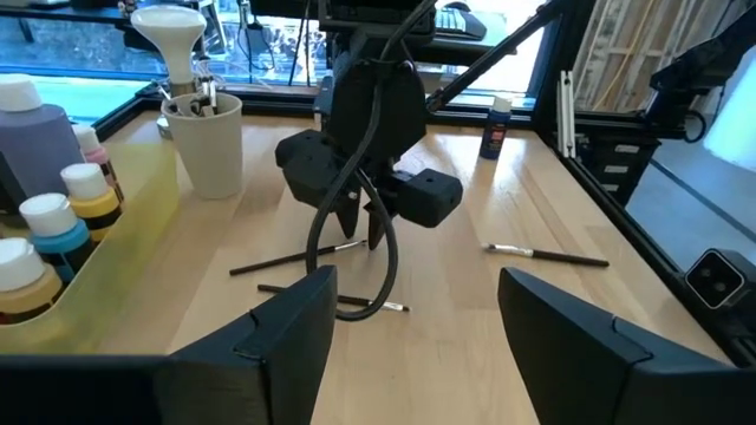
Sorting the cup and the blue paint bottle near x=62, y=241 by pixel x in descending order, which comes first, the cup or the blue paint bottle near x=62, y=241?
The cup
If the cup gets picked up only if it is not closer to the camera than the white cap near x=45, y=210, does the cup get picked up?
Yes
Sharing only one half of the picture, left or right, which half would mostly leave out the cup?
Right
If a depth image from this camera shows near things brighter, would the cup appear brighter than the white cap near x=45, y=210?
No
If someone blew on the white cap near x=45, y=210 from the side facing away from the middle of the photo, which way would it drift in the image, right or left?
Right
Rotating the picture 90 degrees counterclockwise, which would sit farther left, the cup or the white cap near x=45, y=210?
The cup
